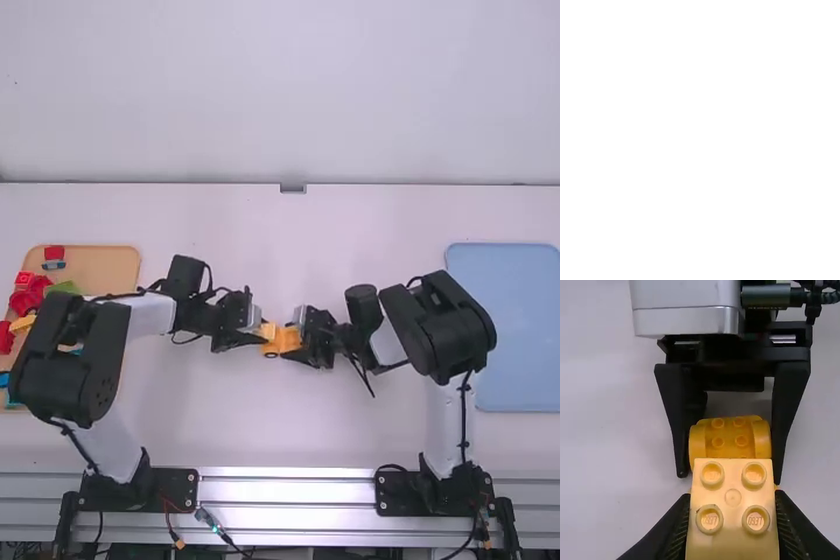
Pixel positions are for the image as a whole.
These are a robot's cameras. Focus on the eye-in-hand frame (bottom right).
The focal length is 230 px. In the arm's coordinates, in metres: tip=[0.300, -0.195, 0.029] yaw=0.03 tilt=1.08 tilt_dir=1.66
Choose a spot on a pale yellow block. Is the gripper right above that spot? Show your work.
Pale yellow block: pixel (732, 531)
Going straight down, the gripper lands at: (733, 504)
Error right in the picture ≈ 0.001 m
Error up in the picture ≈ -0.012 m
Picture right, in the arm's axes = (cos(yaw), sin(yaw)) = (cos(0.03), sin(0.03)) = (1.000, 0.030)
Picture up, in the arm's axes = (-sin(yaw), cos(yaw)) = (-0.030, 1.000)
Move = error right * picture right + error up * picture up = 0.001 * (1.000, 0.030) + (-0.012) * (-0.030, 1.000) = (0.001, -0.012) m
Target = tip + move = (0.300, -0.195) + (0.001, -0.012) = (0.301, -0.207) m
Length of the move = sqrt(0.001^2 + (-0.012)^2) = 0.012 m
Lined up (within 0.02 m)? 0.012 < 0.02, so yes
